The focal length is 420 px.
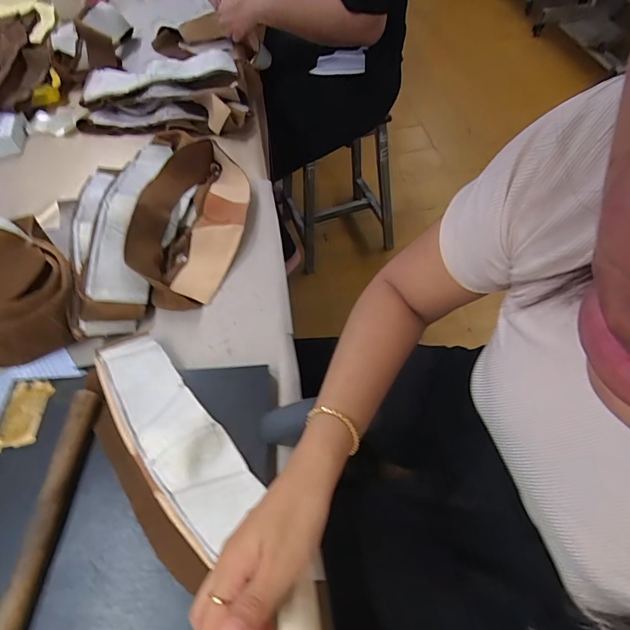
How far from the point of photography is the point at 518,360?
0.283m

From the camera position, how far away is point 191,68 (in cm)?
79.0

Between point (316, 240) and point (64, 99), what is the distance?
0.858 meters

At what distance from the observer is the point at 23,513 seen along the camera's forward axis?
41.7 cm

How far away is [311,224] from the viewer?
1531 millimetres

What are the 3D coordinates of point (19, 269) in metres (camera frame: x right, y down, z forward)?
(-0.384, -0.059, 0.551)

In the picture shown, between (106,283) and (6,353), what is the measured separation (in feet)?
0.462

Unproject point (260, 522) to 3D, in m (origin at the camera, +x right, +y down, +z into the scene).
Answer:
(-0.035, 0.136, 0.277)

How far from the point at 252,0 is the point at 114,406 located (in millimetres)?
855

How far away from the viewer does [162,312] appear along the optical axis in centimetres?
56.8

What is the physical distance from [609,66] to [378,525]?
8.404 feet

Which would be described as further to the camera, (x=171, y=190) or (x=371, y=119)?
(x=371, y=119)

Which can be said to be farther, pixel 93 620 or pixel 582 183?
pixel 93 620

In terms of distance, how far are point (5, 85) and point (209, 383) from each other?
80.2cm

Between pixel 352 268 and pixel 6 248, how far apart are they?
1.124 m

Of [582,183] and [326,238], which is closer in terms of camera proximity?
[582,183]

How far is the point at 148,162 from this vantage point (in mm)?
710

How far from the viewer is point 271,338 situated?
21.47 inches

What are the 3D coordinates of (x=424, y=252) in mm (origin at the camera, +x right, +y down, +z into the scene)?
(99, -57, 385)

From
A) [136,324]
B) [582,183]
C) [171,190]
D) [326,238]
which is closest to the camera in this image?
[582,183]

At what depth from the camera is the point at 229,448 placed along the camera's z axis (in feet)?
1.423

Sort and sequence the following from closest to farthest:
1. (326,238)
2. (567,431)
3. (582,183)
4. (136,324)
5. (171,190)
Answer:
(582,183)
(567,431)
(136,324)
(171,190)
(326,238)

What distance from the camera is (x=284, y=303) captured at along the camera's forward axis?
59.3 centimetres
